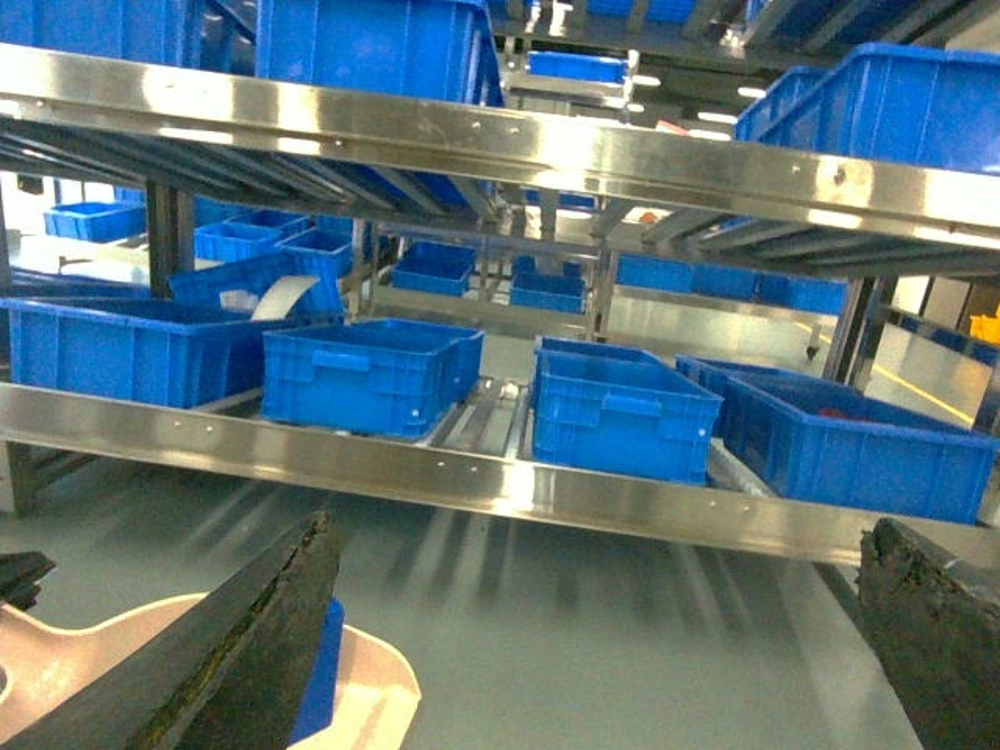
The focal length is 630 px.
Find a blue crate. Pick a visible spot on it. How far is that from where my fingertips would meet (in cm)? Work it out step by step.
Where the fingertips would meet: at (566, 529), depth ≈ 10.1 cm
Blue crate: at (610, 414), depth ≈ 104.4 cm
Forward = object depth - fingertip depth = 104.4 - 10.1 = 94.3 cm
Right of the fingertips ≈ 15.6 cm
Down from the fingertips ≈ 2.2 cm
Straight-line distance = sqrt(forward^2 + right^2 + down^2) = sqrt(94.3^2 + 15.6^2 + 2.2^2) = 95.6 cm
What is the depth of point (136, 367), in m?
1.236
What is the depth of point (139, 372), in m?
1.239
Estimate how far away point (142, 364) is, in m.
1.234
